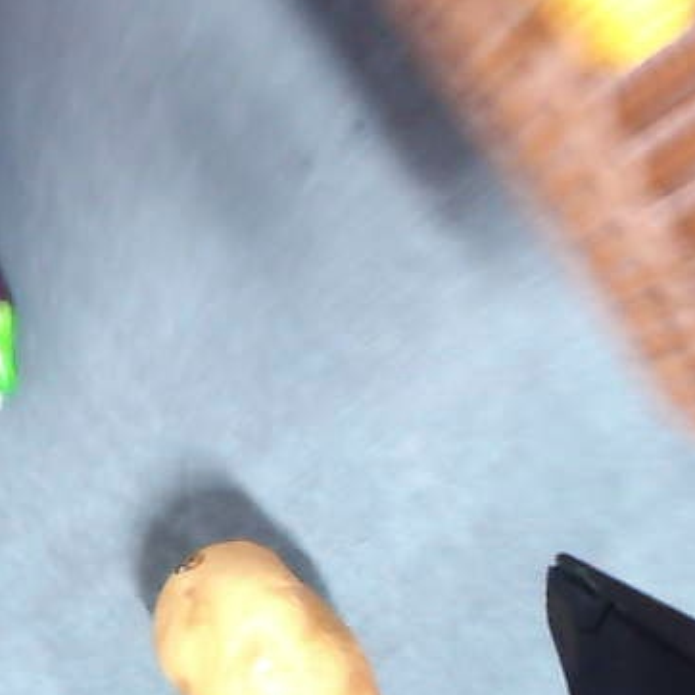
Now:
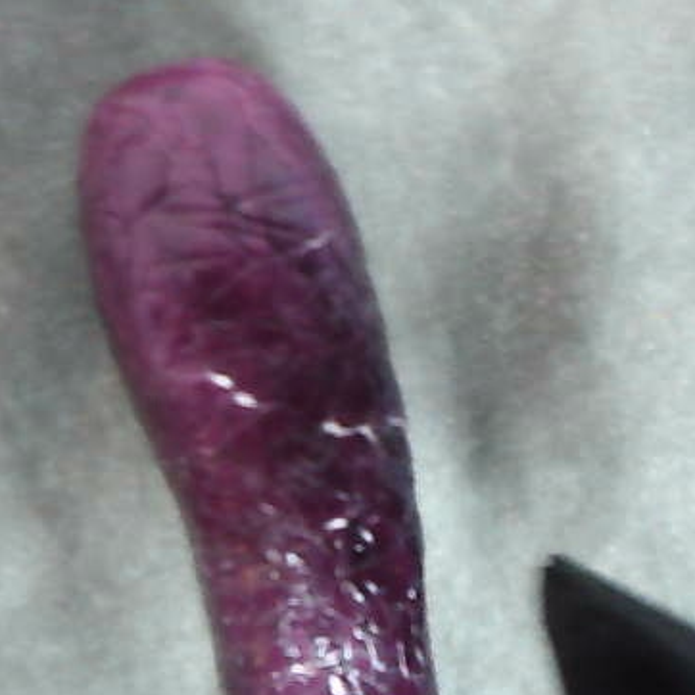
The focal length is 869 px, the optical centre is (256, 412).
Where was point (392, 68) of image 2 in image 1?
out of view
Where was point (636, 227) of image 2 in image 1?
out of view
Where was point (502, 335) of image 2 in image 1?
out of view
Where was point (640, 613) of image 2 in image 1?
on the gripper
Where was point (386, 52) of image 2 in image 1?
out of view
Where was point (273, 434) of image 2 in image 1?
out of view
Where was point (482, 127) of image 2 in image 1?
out of view
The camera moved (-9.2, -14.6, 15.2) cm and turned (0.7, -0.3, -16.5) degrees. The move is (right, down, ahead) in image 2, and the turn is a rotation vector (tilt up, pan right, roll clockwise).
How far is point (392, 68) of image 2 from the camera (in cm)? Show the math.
Same point in image 1: out of view, so can't triangulate
Depth by eye ≈ 15.2 cm
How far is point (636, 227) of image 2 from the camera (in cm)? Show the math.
Same point in image 1: out of view, so can't triangulate
Depth by eye ≈ 16.1 cm
